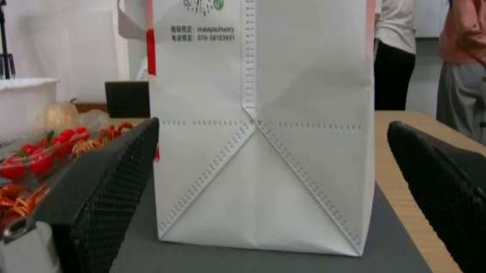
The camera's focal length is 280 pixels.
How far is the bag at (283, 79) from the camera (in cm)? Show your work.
Physical size: about 18.9 cm
Opposite edges: (149, 78), (372, 81)
Apparent size = sqrt((372 - 149)^2 + (81 - 78)^2) = 223 px
Distance from the camera = focal length * physical size / apparent size = 280 * 18.9 / 223 = 23.7 cm
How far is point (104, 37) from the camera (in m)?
0.811
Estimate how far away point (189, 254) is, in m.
0.248
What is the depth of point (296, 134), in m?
0.234
